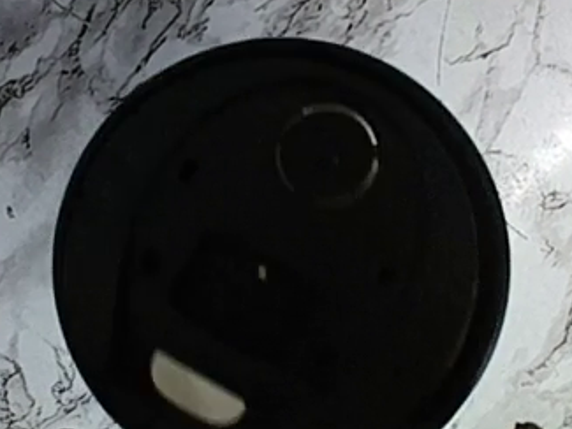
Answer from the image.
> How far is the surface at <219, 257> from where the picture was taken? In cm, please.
11.3 cm
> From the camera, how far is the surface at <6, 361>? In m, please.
0.248 m
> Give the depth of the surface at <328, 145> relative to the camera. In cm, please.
11.1 cm
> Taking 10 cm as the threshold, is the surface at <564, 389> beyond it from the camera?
yep
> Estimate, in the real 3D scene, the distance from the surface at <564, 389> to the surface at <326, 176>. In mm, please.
214 mm
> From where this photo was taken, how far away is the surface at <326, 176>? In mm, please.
112 mm
